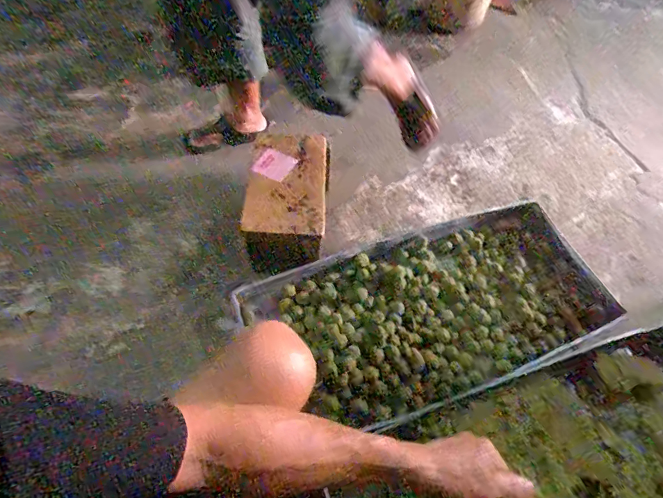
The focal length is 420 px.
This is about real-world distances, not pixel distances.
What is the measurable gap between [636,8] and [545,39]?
53.5 centimetres

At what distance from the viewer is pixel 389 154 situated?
1.14 meters

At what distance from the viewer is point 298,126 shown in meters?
1.01

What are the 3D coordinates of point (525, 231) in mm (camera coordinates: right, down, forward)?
(488, -44, 1042)

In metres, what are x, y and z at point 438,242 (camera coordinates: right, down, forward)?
(0.266, -0.016, 1.036)

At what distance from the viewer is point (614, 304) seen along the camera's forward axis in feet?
3.11

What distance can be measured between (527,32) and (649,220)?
0.95m

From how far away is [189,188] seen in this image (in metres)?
0.73

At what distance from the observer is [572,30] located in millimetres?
1717

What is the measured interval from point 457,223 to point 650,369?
1.688 feet

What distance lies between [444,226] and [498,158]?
366mm

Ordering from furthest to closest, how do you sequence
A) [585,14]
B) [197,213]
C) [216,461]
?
[585,14], [197,213], [216,461]

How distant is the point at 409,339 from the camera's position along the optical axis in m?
0.89

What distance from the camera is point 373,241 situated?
3.311 ft

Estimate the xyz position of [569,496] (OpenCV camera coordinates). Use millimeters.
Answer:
(407, 424, 710)

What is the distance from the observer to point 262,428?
15.09 inches

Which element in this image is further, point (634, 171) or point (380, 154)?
point (634, 171)

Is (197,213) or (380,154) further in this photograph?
(380,154)

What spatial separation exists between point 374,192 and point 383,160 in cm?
9.3

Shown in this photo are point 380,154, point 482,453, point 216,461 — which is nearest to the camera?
point 216,461

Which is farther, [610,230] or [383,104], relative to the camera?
[610,230]

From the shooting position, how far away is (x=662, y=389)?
0.87m

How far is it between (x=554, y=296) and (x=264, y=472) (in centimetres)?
83.9
